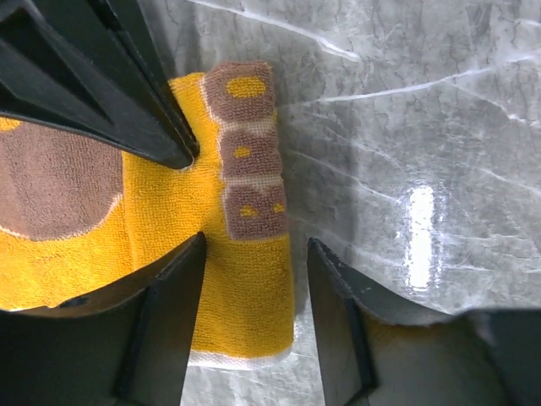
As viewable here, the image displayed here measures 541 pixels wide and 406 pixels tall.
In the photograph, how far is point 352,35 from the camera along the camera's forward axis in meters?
0.146

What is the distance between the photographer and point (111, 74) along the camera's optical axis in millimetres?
116

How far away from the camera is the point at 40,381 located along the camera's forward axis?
4.8 cm

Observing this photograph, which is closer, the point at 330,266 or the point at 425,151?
the point at 330,266

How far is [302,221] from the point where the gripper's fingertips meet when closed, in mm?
28

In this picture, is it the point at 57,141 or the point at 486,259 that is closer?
the point at 486,259

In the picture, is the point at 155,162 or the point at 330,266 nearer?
the point at 330,266

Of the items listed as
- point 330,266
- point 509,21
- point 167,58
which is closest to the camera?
point 330,266

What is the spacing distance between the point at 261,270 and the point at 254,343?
32 mm

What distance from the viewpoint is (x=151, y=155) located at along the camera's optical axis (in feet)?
0.471

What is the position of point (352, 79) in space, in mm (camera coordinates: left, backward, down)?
(-37, -149, -57)

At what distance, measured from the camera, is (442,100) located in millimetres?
142

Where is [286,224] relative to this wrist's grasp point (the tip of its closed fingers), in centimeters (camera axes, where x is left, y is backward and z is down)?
(-1.3, 0.8, -0.9)

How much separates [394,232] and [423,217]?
0.58 inches

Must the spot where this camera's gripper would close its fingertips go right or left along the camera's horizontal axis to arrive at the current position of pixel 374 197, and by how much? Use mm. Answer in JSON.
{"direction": "right", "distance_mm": 55}

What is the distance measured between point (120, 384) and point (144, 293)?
0.021 m

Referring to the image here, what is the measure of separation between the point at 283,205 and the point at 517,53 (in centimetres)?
11.4

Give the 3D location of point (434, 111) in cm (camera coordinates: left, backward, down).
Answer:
(-7.2, -14.3, -4.1)

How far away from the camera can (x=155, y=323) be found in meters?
0.084

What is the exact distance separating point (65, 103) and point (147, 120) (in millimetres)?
32

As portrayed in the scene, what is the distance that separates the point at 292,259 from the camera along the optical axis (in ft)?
0.554

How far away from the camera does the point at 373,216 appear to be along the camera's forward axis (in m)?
0.157

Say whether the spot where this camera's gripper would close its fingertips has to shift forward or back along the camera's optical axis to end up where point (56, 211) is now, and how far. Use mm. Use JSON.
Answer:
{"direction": "forward", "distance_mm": 36}

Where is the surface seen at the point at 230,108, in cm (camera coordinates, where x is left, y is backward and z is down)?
(1.6, -13.2, -3.9)

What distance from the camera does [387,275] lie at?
16.0cm

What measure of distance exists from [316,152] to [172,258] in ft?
0.274

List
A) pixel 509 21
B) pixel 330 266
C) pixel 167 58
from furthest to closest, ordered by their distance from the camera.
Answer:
pixel 167 58
pixel 509 21
pixel 330 266
